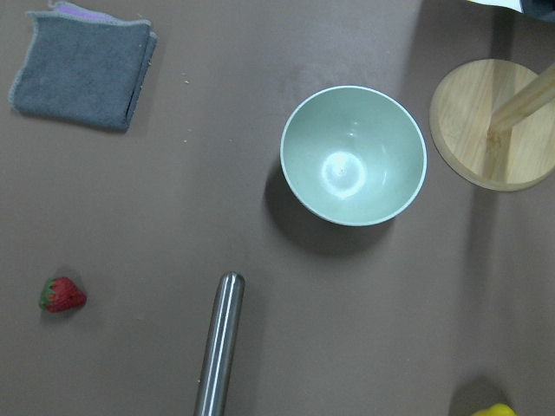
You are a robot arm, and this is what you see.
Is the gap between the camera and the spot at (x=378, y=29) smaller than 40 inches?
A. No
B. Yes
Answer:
B. Yes
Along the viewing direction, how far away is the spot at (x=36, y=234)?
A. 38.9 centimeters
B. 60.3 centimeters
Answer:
A. 38.9 centimeters
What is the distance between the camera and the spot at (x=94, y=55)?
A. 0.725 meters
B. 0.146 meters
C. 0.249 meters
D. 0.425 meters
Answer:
D. 0.425 meters
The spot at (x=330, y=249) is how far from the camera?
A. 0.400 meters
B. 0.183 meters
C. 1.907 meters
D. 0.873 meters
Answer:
A. 0.400 meters
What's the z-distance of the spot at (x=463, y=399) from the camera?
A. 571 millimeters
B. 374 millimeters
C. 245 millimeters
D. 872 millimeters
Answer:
B. 374 millimeters
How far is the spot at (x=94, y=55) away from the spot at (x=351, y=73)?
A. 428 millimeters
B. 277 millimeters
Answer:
B. 277 millimeters
